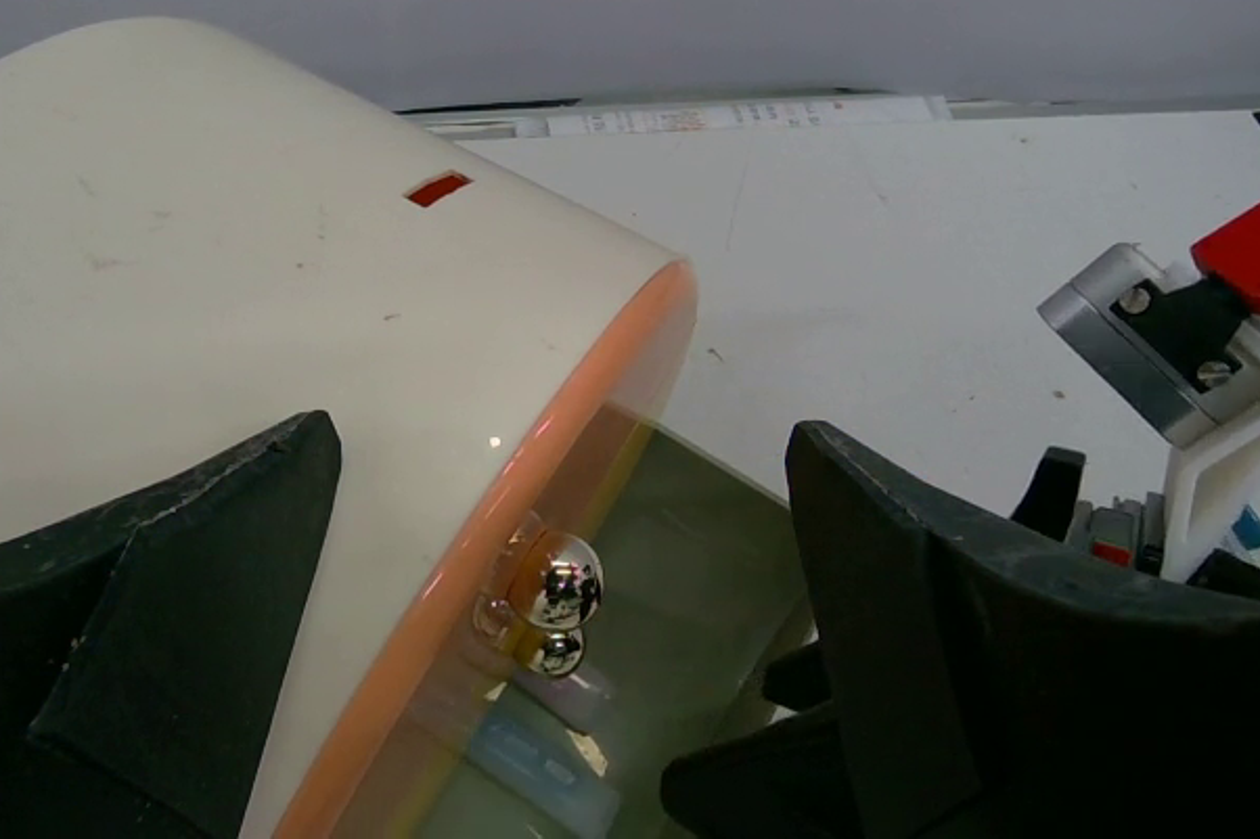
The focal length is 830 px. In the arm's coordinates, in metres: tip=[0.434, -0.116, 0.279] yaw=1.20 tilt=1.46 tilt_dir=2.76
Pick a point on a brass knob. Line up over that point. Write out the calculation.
Brass knob: pixel (551, 655)
Going straight down, the gripper lands at: (555, 455)
Gap right in the image ≈ 0.010 m
Gap up in the image ≈ -0.013 m
Image right, in the arm's axes = (cos(yaw), sin(yaw)) = (cos(1.20), sin(1.20)) = (0.362, 0.932)
Image up, in the arm's axes = (-sin(yaw), cos(yaw)) = (-0.932, 0.362)
Move = gap right × image right + gap up × image up = 0.010 × (0.362, 0.932) + (-0.013) × (-0.932, 0.362) = (0.016, 0.005) m
Target = tip + move = (0.434, -0.116) + (0.016, 0.005) = (0.450, -0.111) m
Distance to move = √(0.016² + 0.005²) = 0.017 m
Already lined up (within 0.02 m)? 0.017 < 0.02, so yes
